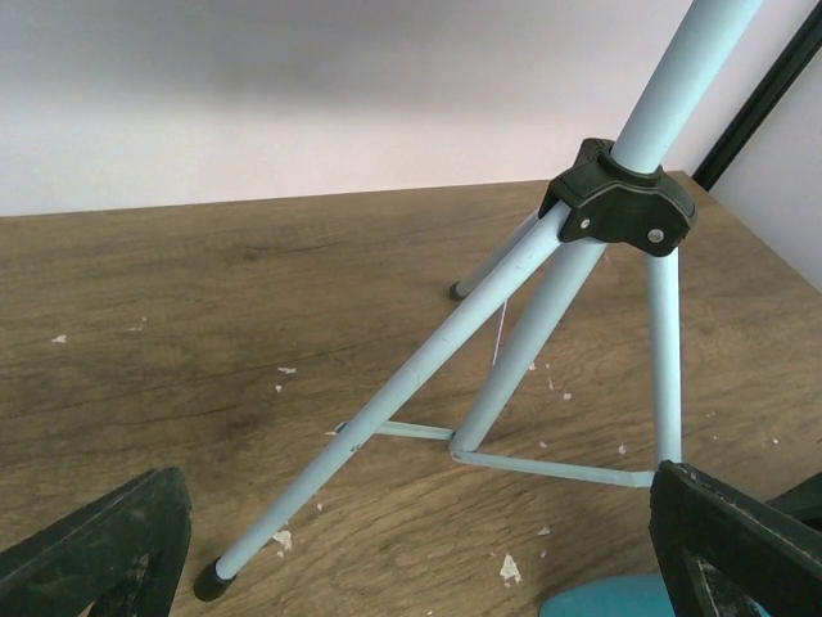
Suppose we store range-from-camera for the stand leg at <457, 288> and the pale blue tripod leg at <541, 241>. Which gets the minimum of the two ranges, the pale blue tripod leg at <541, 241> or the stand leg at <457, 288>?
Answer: The pale blue tripod leg
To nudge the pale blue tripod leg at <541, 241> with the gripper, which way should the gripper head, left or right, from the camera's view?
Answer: Right
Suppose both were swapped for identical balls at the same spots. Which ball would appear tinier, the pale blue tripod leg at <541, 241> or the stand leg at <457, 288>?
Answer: The stand leg
